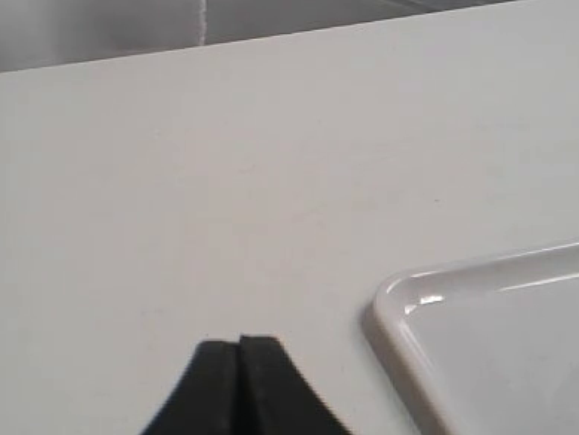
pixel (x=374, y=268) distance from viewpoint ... 0.402 meters
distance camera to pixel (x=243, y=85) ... 0.562 meters
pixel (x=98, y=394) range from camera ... 0.355 meters
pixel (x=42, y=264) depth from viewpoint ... 0.426 meters
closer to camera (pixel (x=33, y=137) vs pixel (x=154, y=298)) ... Pixel (x=154, y=298)
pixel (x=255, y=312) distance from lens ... 0.386 meters
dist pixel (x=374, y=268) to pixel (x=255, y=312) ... 0.069 meters
